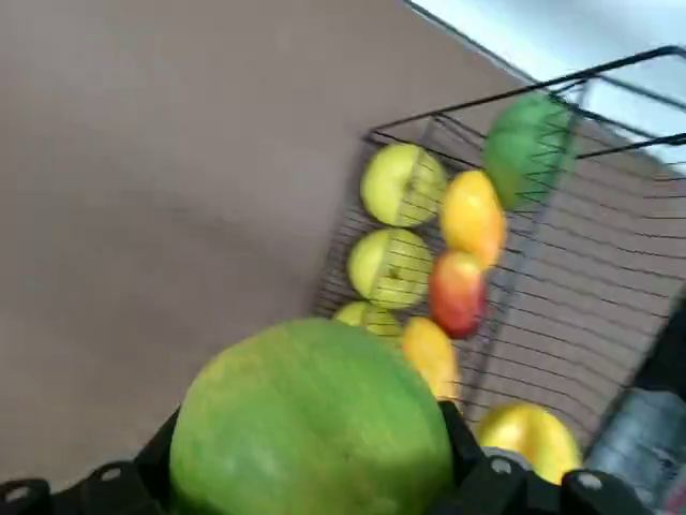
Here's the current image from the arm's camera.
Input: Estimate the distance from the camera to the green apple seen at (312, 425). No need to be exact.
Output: About 10 centimeters.
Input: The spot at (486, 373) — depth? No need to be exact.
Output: About 66 centimeters.
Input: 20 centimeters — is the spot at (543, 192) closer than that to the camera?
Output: No.
